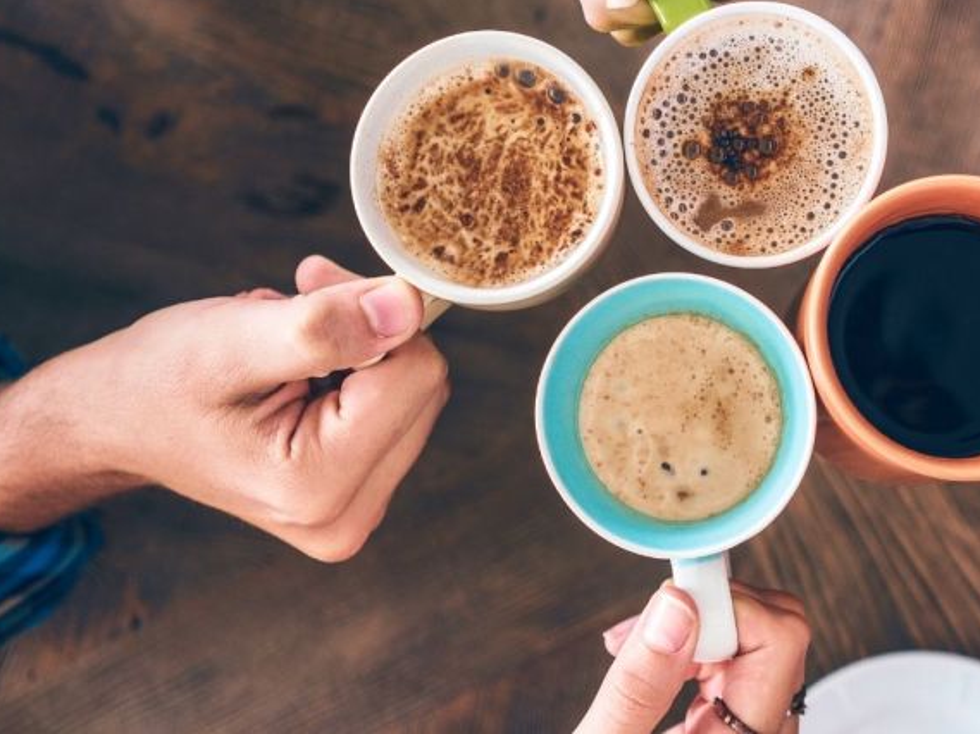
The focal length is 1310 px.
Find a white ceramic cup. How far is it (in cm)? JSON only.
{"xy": [388, 123], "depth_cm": 41.1}
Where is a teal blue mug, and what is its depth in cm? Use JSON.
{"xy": [632, 524], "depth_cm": 39.7}
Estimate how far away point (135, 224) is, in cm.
51.5
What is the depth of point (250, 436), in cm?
40.6
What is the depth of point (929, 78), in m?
0.512
